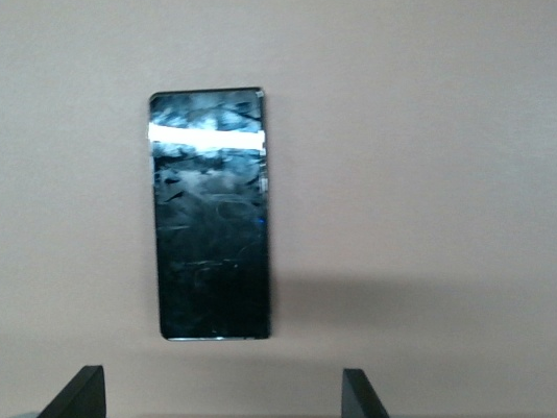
Query: For a two-finger grasp, how wide is the slab phone located at 211,215, in metres?
Result: 0.072
Query: Determine the length of the slab phone located at 211,215. [metres]
Result: 0.159
